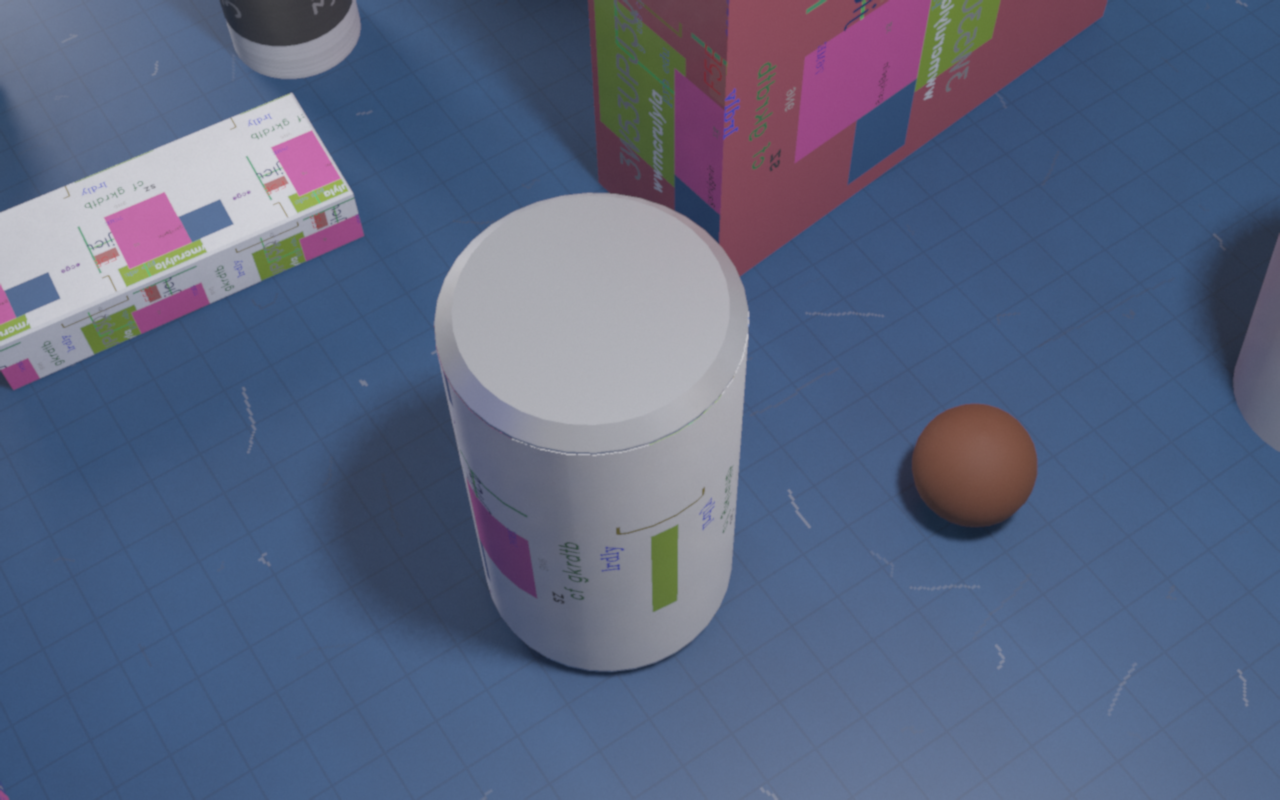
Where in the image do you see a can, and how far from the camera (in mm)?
(598, 422), 330 mm

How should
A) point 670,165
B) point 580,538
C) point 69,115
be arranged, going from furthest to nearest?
point 69,115
point 670,165
point 580,538

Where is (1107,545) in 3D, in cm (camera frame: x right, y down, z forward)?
(12.7, 3.9, 45.0)

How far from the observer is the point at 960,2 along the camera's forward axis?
475mm

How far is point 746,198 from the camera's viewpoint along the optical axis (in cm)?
46.7

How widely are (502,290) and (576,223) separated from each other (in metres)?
0.02

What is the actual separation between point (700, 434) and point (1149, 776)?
0.16 metres

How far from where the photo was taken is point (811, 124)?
463mm

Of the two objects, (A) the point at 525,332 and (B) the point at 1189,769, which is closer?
(A) the point at 525,332

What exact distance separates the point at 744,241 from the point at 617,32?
0.242ft

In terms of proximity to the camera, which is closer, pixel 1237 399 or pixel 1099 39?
pixel 1237 399

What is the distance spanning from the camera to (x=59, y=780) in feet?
1.38

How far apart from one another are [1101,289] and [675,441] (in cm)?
20.8

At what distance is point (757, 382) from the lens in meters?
0.48

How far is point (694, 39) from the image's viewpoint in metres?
0.42

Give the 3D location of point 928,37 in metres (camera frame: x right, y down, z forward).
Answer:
(0.083, -0.104, 0.476)

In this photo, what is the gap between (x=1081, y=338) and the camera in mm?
485

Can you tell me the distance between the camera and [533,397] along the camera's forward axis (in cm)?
33.4
